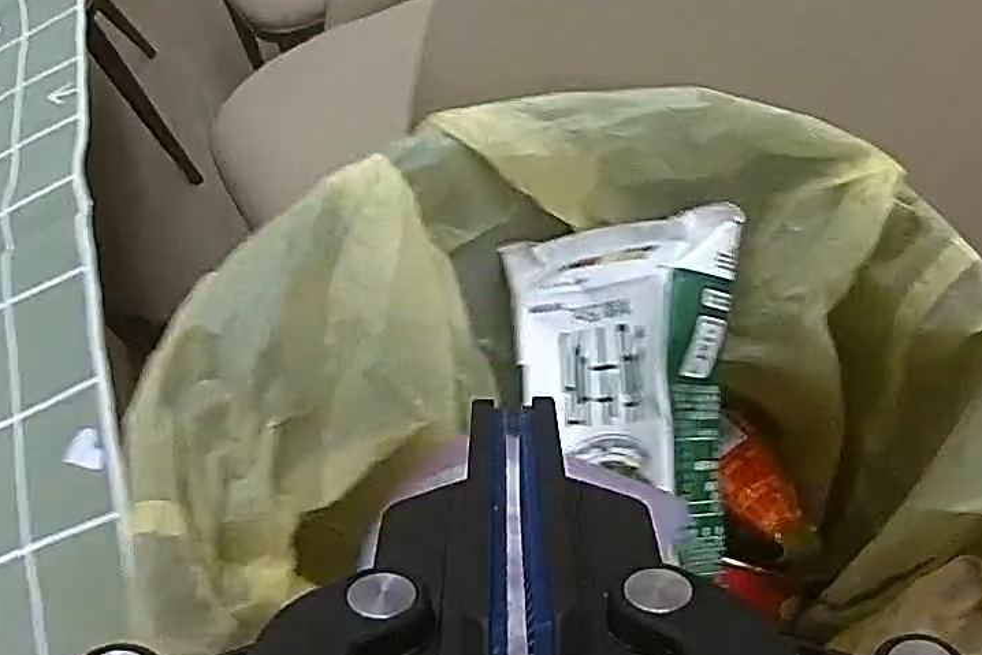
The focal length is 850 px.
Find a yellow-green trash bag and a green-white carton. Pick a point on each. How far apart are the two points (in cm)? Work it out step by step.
Yellow-green trash bag: at (296, 393), depth ~ 21.8 cm
Green-white carton: at (624, 338), depth ~ 22.8 cm
Gap across the image ~ 8.9 cm
Depth gap = 22.8 - 21.8 = 1.0 cm
Straight-line distance = sqrt(gap across the image**2 + depth gap**2) = sqrt(8.9**2 + 1.0**2) = 9.0 cm
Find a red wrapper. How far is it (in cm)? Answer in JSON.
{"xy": [754, 488], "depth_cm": 23.1}
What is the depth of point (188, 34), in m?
1.71
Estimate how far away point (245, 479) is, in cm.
19.6
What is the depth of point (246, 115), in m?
0.84
